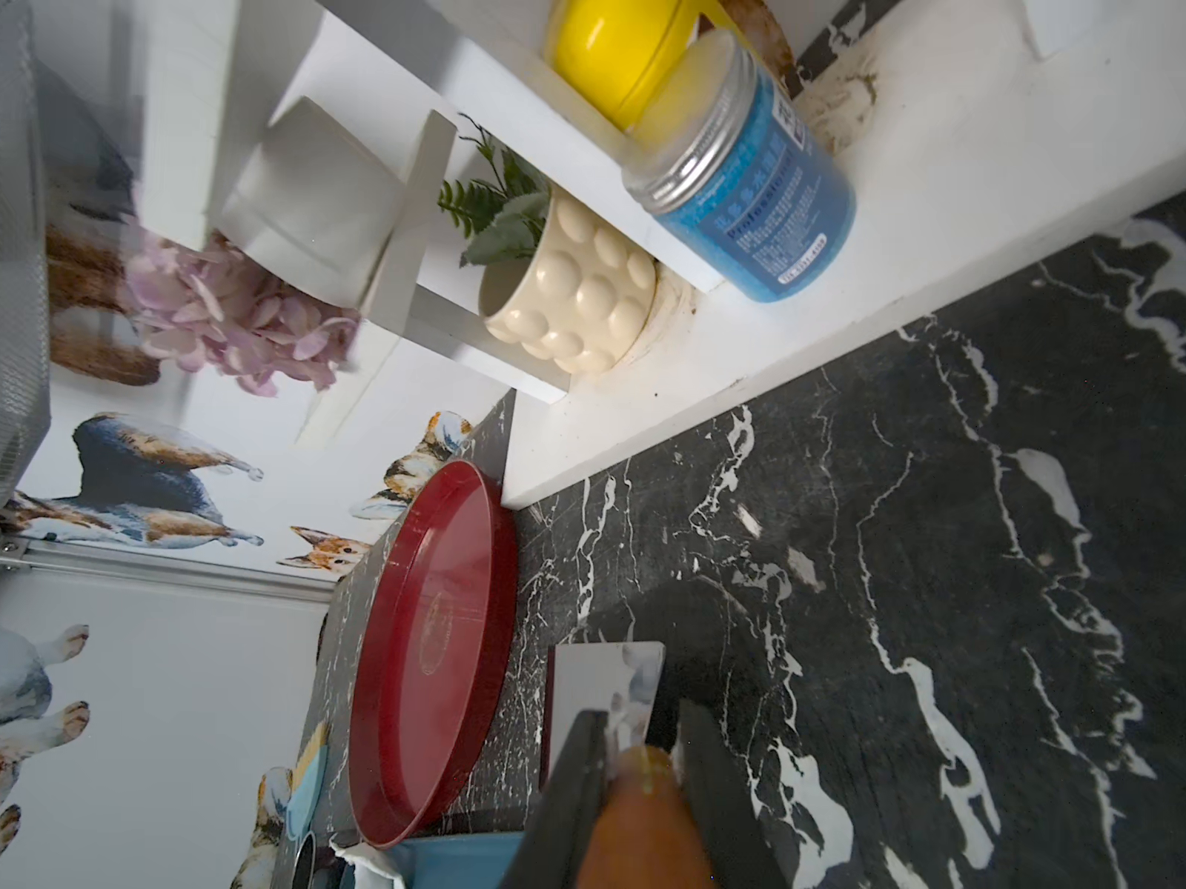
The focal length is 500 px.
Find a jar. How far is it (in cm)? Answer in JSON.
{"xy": [728, 168], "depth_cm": 18.3}
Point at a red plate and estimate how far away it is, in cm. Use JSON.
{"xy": [441, 613], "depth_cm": 48.6}
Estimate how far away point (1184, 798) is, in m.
0.12
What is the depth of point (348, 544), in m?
0.82
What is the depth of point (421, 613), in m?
0.53
